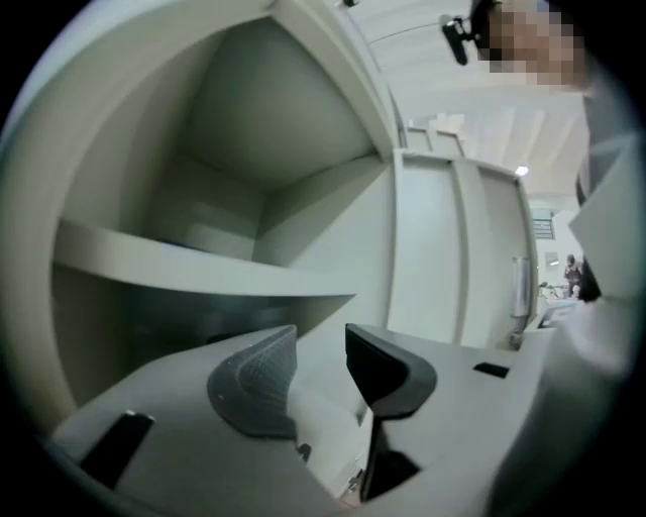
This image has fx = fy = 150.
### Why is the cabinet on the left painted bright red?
It isn't red; it's whitish.

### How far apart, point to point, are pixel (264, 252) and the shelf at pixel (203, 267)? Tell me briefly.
About 33.5 cm.

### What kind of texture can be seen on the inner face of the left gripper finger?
It has a fine grid-like texture.

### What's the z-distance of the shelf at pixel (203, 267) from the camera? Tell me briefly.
6.9 cm.

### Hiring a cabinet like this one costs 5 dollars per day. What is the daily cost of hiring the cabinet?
5 dollars

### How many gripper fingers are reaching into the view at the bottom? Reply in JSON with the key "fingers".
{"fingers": 2}

